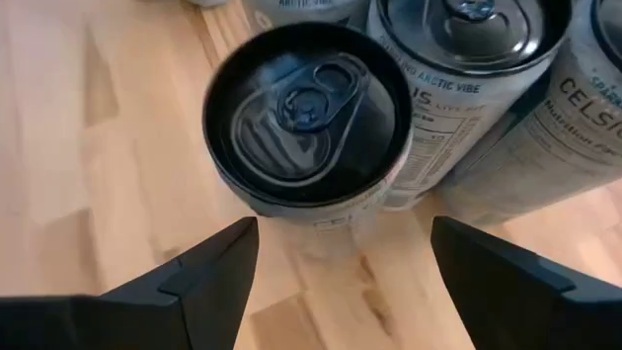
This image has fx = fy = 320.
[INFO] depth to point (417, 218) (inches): 8.8
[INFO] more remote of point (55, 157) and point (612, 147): point (55, 157)
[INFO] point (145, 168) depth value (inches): 10.0
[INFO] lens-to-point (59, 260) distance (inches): 9.2
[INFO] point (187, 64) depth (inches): 11.1
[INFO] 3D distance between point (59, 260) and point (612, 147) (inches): 12.4
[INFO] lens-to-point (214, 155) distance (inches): 3.1
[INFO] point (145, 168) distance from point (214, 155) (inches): 8.0
